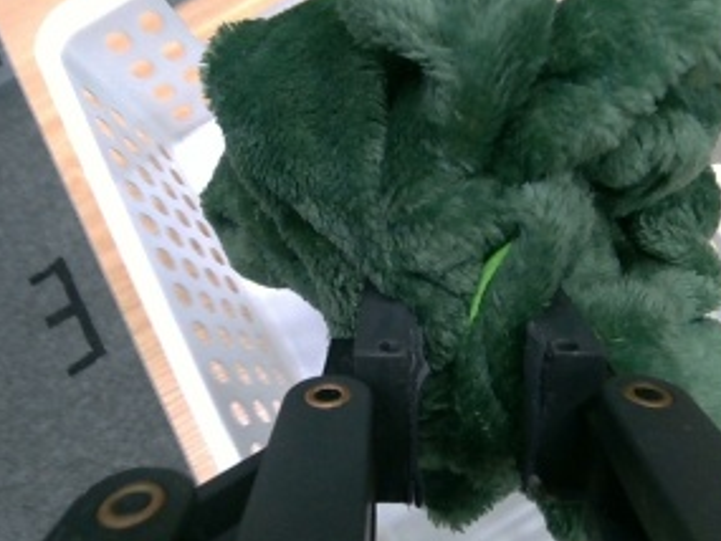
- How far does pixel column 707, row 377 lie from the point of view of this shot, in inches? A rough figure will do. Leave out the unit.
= 3
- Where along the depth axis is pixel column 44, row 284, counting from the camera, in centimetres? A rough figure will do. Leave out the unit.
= 94
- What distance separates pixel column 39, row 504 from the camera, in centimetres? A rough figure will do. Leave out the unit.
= 86
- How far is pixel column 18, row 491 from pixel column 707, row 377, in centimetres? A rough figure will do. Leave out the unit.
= 103
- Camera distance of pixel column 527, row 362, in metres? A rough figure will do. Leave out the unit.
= 0.08
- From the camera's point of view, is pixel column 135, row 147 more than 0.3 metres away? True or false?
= false
